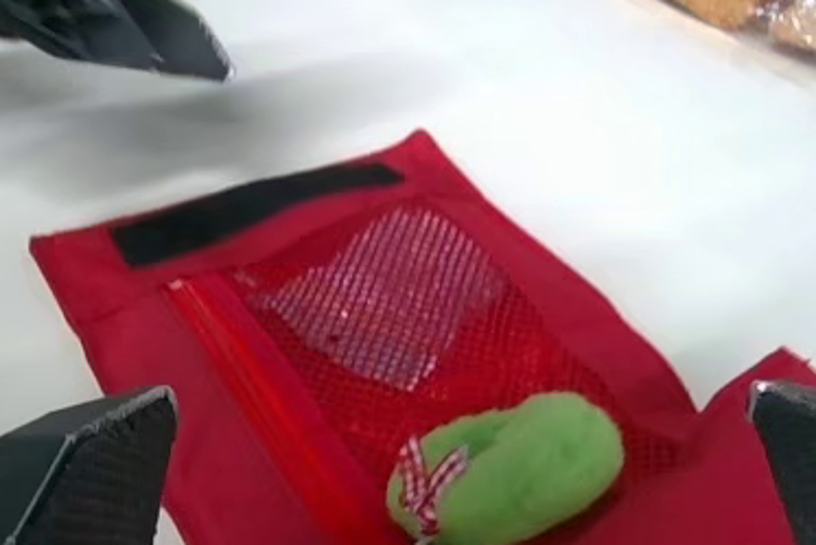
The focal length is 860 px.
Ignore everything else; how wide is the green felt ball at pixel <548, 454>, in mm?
46 mm
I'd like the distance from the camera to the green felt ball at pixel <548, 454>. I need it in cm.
20.3 cm
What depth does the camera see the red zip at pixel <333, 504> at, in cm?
24.8 cm
